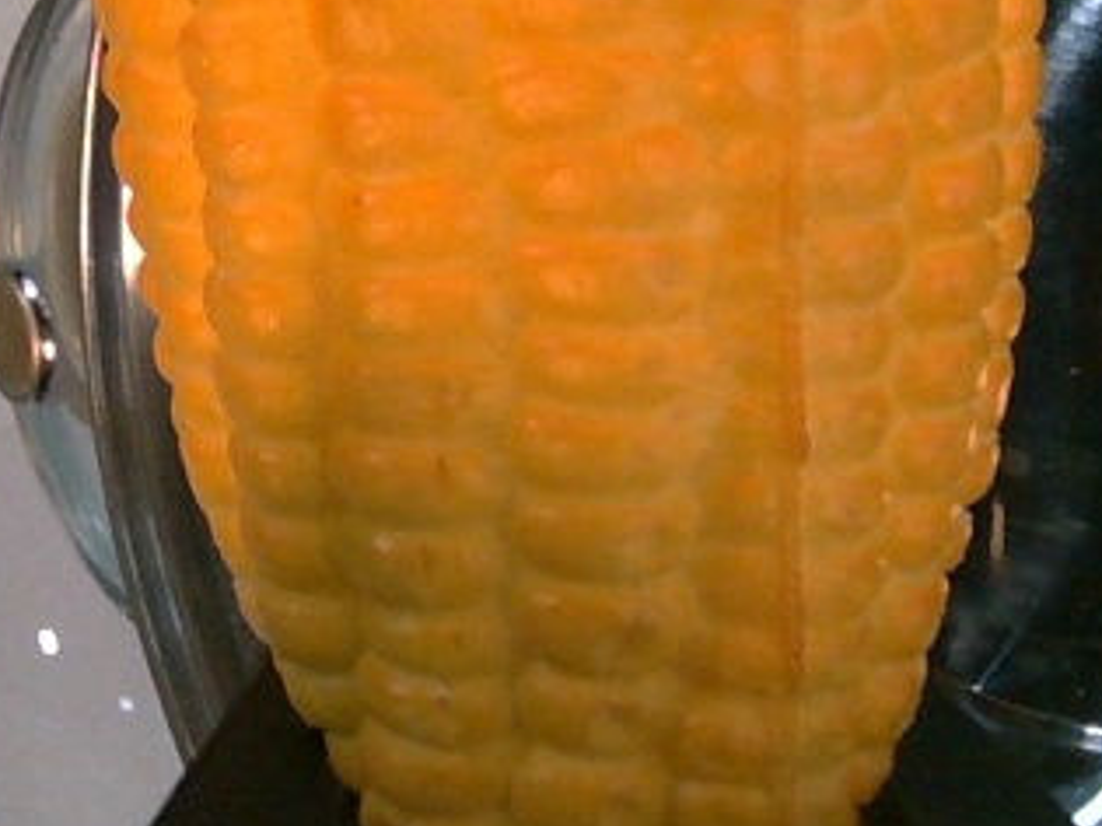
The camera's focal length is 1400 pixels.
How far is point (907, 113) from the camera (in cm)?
6.4
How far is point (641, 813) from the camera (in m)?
0.064
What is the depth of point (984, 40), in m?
0.066
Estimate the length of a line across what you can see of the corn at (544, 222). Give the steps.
Real size ≈ 4.4 cm
Edge pixels: (131, 222), (1026, 222)
Apparent size = 1026 - 131 = 895 px
